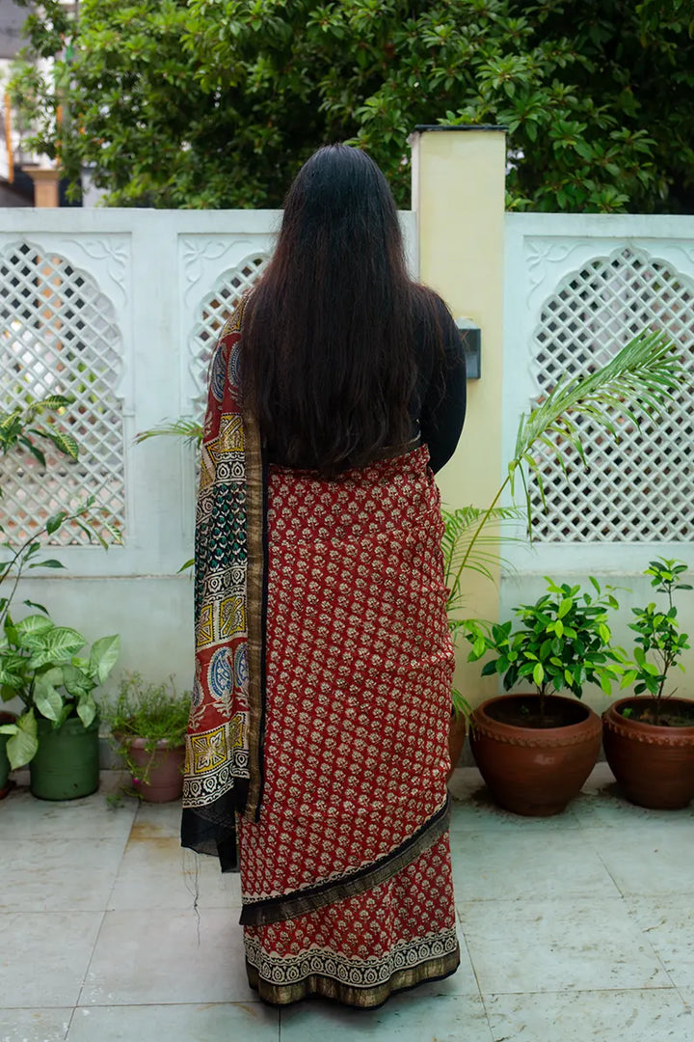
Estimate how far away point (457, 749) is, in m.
3.650
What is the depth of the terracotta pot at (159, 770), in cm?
364.3
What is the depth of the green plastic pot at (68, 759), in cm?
367.4
